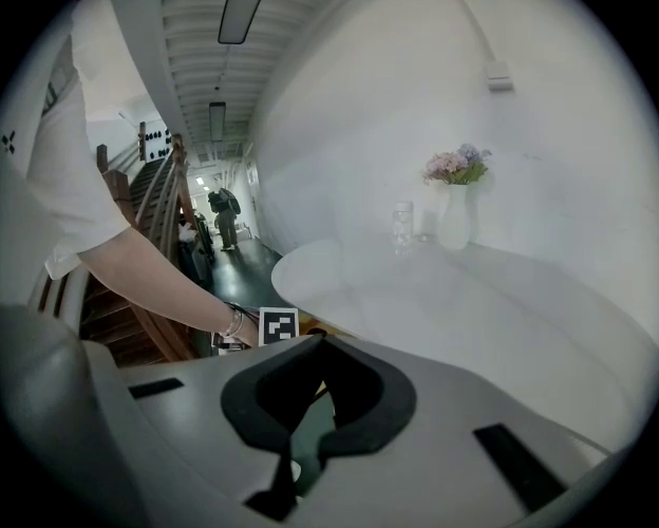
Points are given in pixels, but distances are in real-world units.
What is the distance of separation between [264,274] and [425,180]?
223.4 cm

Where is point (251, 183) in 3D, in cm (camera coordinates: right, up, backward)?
(-169.7, 176.0, -303.9)

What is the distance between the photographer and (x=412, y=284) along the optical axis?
32.3 cm

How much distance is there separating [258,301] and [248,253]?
1799 millimetres

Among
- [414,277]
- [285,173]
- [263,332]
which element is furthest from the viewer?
[285,173]

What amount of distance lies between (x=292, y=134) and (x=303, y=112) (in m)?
0.285

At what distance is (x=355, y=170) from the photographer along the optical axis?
2.673 ft

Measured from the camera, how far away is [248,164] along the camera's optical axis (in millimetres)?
2946

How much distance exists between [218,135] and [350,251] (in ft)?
10.686

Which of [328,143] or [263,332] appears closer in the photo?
[263,332]

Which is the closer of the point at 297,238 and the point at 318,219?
the point at 318,219

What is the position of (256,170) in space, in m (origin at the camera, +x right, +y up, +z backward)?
(-1.376, 1.747, -2.558)

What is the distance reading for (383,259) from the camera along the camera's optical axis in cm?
45.0

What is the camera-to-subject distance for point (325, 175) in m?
1.043

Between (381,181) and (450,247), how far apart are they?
46.3 centimetres

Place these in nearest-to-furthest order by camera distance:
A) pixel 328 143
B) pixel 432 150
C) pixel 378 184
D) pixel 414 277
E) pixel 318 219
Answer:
pixel 414 277 → pixel 432 150 → pixel 378 184 → pixel 328 143 → pixel 318 219

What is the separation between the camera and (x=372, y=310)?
27.2 centimetres

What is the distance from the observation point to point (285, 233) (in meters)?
2.126

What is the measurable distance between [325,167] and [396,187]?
23.30 inches

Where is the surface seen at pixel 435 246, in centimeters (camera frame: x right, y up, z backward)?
(36.2, 5.7, -48.5)

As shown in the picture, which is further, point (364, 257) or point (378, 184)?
point (378, 184)

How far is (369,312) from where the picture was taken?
0.887ft

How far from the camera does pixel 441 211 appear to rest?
1.715 ft
